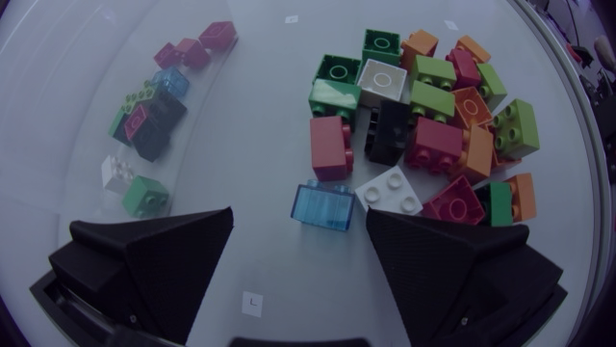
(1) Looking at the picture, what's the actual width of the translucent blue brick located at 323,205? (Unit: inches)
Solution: 0.8 inches
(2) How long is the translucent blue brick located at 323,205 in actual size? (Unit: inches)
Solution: 1.2 inches
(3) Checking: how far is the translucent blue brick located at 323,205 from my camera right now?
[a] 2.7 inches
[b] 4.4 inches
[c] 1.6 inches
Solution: [b]
